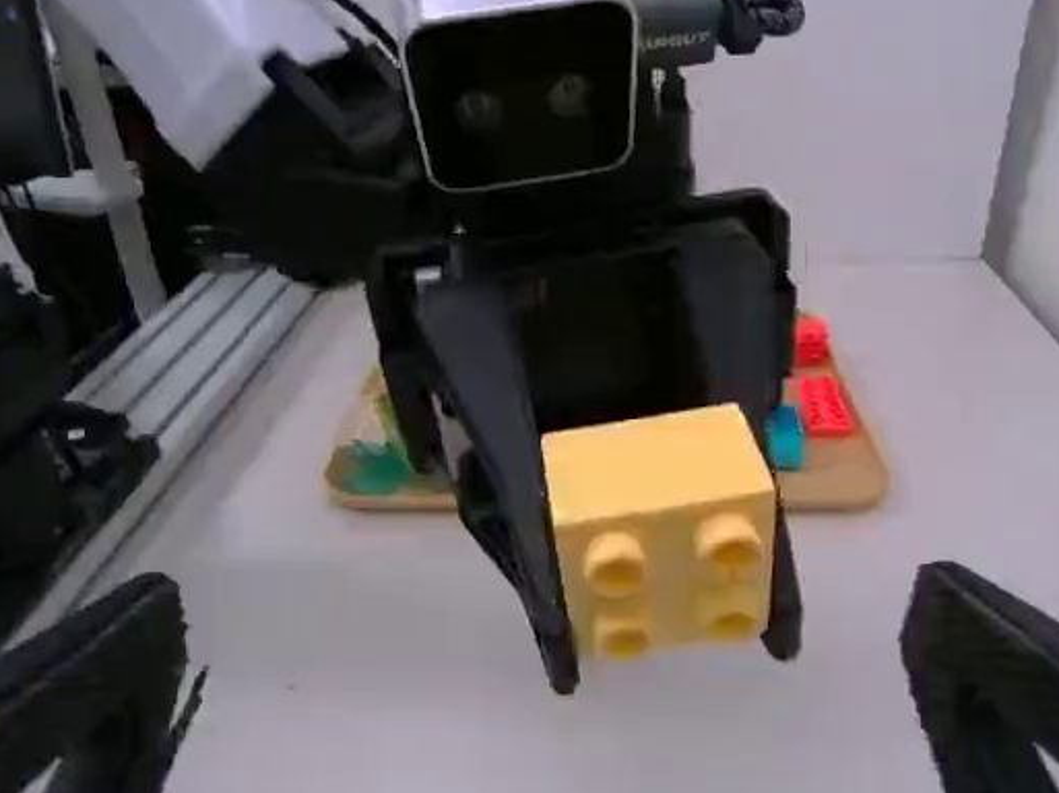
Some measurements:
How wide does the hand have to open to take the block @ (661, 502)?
Approximately 3.1 centimeters.
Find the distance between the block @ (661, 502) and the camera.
Approximately 11.5 centimeters.
